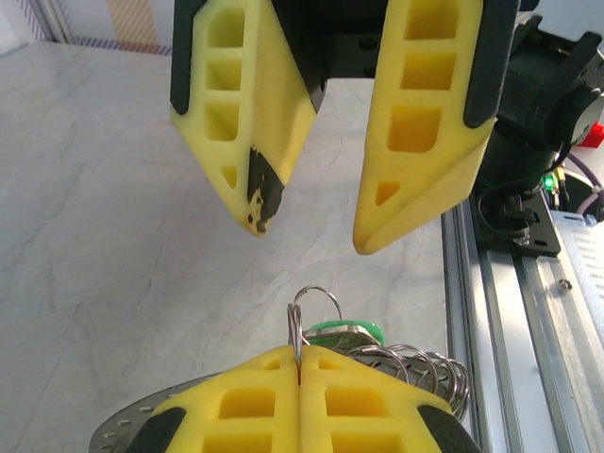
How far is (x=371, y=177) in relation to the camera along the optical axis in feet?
0.272

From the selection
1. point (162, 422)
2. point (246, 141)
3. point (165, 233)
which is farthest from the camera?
point (165, 233)

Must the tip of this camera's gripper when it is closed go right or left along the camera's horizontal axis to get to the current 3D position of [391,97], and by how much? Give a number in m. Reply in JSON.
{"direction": "right", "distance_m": 0.020}

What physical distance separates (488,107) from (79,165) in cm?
44.2

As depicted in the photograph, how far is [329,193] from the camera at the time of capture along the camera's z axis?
15.18 inches

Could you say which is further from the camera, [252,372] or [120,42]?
[120,42]

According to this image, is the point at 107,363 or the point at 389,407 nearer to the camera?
the point at 389,407

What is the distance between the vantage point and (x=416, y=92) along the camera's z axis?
79mm

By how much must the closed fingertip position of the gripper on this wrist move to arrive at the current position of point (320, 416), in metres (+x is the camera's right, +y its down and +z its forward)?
(0.003, -0.004, -0.031)

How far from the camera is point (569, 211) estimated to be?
380mm

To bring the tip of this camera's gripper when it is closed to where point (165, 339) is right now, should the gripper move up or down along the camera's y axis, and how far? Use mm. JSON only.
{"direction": "down", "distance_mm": 46}

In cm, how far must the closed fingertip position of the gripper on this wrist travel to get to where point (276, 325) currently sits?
19.0

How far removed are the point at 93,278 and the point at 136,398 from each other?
4.50 inches

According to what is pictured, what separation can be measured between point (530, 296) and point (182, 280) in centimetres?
28.5

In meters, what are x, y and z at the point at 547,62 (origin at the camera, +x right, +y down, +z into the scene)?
(0.191, -0.126, 0.279)

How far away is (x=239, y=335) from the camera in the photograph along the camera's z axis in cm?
27.1

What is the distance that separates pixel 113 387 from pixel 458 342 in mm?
243

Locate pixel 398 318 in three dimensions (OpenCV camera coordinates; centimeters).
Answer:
(7.8, 6.9, 28.3)

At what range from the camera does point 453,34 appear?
0.080 metres

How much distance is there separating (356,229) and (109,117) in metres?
0.502

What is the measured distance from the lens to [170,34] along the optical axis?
694mm

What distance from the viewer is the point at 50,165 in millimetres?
411

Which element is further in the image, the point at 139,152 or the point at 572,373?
the point at 139,152

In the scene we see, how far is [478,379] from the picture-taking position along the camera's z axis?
9.88 inches

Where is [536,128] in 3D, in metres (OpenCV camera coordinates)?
(0.194, -0.080, 0.297)

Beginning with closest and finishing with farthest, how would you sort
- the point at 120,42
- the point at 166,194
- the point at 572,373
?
the point at 572,373 → the point at 166,194 → the point at 120,42

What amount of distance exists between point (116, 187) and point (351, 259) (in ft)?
0.835
